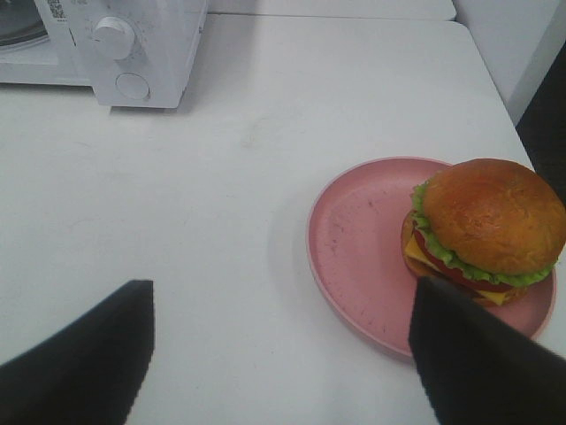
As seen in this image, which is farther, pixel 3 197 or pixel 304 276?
pixel 3 197

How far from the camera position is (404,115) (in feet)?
1.76

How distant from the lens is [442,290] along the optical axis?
4.23 inches

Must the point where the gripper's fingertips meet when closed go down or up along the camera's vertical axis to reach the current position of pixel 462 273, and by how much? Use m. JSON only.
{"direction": "down", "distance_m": 0.026}

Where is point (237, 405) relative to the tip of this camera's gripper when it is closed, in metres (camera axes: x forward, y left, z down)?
(0.202, 0.033, 0.121)

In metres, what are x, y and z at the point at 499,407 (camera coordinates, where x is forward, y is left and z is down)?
(0.079, -0.038, 0.038)

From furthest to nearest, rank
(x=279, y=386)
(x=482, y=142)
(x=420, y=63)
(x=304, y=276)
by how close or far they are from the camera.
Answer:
(x=420, y=63), (x=482, y=142), (x=304, y=276), (x=279, y=386)

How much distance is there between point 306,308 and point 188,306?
0.323 ft

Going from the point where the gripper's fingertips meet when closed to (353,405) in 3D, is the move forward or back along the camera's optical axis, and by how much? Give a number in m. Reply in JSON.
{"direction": "forward", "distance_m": 0.203}

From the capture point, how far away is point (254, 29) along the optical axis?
657 millimetres

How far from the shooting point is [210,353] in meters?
0.35

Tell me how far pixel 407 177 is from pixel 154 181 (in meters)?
0.26

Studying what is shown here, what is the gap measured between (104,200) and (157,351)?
0.17 m

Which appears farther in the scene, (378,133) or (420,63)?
(420,63)

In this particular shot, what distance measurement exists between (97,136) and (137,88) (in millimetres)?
72

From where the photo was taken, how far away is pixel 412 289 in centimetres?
37.7

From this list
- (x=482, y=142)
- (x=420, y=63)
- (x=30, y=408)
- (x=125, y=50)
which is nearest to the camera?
(x=30, y=408)

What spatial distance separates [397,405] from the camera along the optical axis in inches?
12.77

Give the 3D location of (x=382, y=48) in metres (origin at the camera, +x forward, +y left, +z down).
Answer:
(0.631, -0.141, -0.209)

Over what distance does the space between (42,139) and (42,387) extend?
1.635 ft

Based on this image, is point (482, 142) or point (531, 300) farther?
point (482, 142)

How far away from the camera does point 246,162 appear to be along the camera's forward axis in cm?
48.1

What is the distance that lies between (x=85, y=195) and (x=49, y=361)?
1.330 feet

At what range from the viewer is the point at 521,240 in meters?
0.30

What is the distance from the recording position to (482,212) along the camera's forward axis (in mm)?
310

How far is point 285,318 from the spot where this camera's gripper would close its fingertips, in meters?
0.26

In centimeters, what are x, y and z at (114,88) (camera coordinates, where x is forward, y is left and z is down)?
(49.6, 18.8, -11.8)
